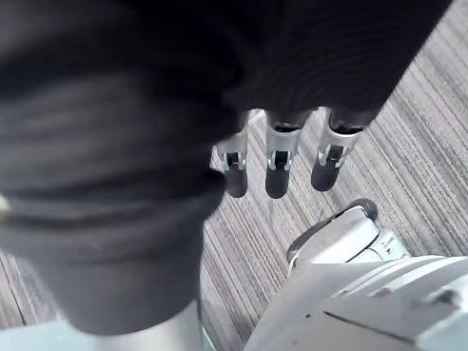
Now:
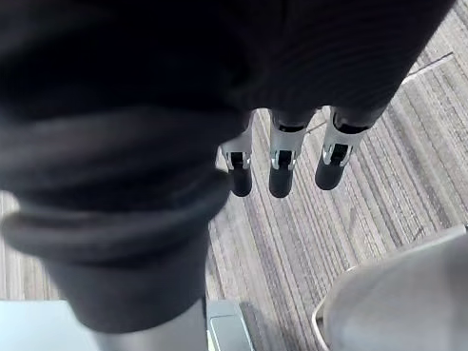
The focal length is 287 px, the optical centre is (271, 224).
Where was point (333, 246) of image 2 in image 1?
[259, 235]
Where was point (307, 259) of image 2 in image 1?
[240, 248]
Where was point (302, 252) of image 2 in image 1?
[235, 244]
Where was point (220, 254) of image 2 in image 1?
hidden
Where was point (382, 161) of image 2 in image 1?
hidden
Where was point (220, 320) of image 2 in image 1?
hidden
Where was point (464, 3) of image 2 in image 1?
hidden
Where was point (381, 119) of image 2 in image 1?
hidden
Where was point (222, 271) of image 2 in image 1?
hidden
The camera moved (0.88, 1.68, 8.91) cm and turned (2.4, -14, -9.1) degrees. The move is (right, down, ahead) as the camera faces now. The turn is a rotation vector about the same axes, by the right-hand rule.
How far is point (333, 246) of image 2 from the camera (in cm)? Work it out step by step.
Match in image 1: (259, 235)
Lens distortion: small
With the camera's turn undone = (259, 235) rotated by (-2.4, 14, 9.1) degrees = (327, 251)
Disparity in x = 327 - 333 = -6 px, too small to triangulate
Depth by eye ≈ 50.4 cm
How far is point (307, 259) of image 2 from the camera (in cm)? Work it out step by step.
Match in image 1: (240, 248)
Lens distortion: small
With the camera's turn undone = (240, 248) rotated by (-2.4, 14, 9.1) degrees = (306, 261)
Disparity in y = 261 - 259 = 2 px, too small to triangulate
Depth by eye ≈ 52.1 cm
